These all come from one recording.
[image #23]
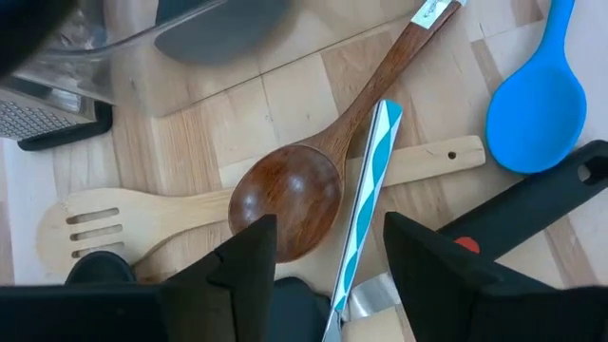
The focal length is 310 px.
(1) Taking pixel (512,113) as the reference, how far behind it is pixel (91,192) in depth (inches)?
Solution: It's 1.8in farther away.
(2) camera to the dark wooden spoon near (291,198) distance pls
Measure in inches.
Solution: It's roughly 6.3in from the lens.
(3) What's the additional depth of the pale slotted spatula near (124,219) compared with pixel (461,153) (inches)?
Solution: 1.3in more distance.
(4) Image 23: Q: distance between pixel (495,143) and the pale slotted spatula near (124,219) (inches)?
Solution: They're about 9.4in apart.
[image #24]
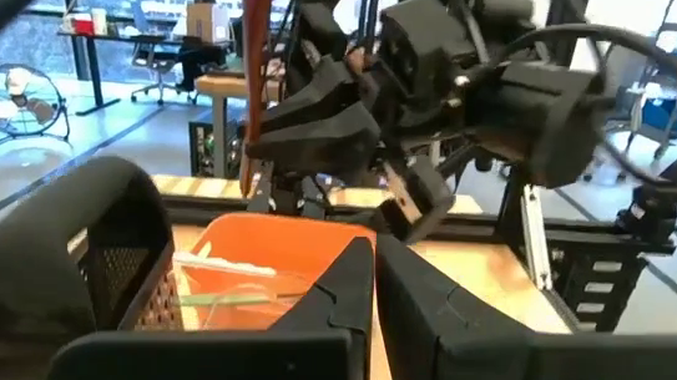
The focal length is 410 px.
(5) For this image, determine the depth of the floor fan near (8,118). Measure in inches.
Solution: 131.1in or so.
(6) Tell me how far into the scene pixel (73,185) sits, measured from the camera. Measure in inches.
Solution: Around 7.5in.
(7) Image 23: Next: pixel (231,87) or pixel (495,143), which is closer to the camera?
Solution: Pixel (495,143) is in front.
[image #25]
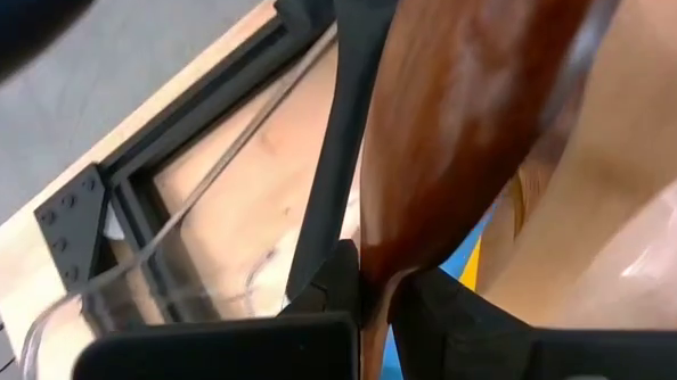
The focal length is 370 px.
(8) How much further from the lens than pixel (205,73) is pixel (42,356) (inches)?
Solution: Around 1.4in, I think.
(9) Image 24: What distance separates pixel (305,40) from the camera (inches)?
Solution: 12.1in from the camera.
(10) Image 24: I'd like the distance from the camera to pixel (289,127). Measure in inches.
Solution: The camera is 10.0in from pixel (289,127).
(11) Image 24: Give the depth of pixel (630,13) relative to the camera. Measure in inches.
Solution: Maybe 130.7in.
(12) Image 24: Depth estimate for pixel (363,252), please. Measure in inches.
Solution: 3.6in, roughly.
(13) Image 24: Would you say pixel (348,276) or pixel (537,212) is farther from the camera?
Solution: The more distant is pixel (537,212).
